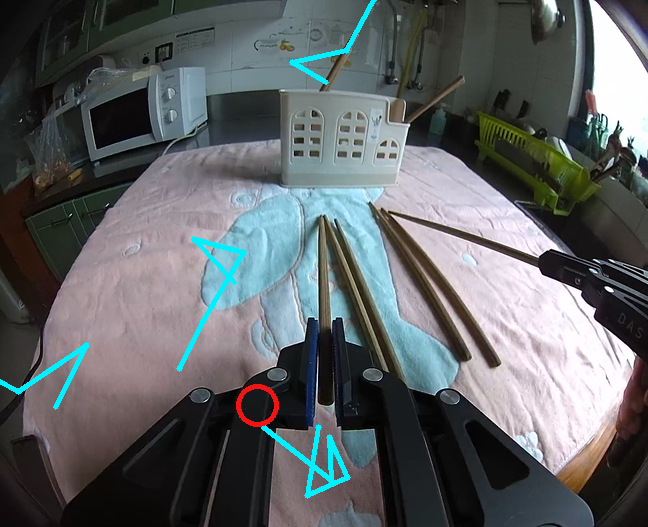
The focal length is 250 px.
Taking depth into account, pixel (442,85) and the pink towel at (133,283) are 54.4 inches apart.
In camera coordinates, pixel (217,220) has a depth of 11.1 inches.
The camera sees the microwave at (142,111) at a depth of 20.4 inches.
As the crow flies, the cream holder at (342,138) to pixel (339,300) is 9.1 inches.
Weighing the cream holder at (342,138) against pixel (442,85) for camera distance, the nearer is the cream holder at (342,138).
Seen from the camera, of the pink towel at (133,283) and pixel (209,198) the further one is pixel (209,198).
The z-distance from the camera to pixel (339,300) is 8.4 inches.
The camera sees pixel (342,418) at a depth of 2.6 inches.
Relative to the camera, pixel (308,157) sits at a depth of 13.0 inches.
